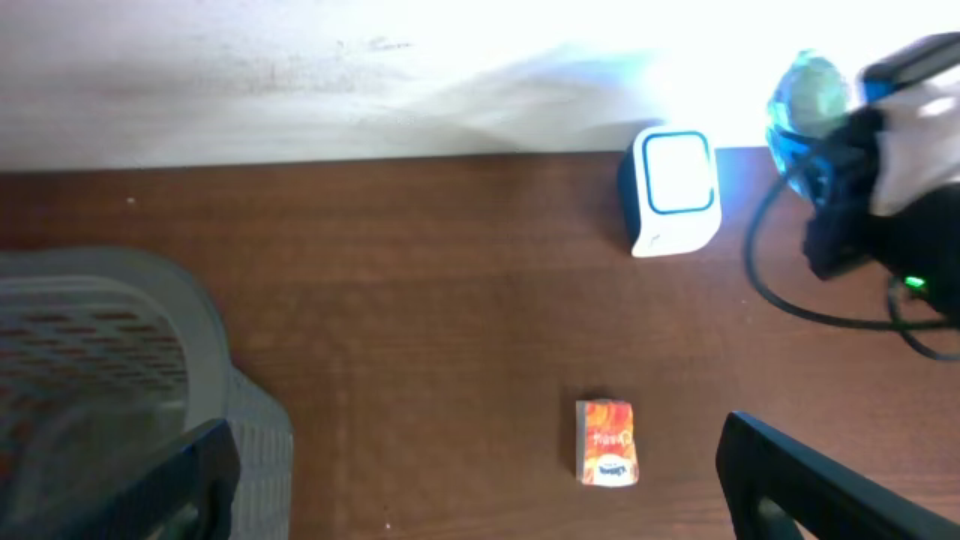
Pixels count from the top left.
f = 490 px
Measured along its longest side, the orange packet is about 78 mm.
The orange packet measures 53 mm across.
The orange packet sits 455 mm from the camera.
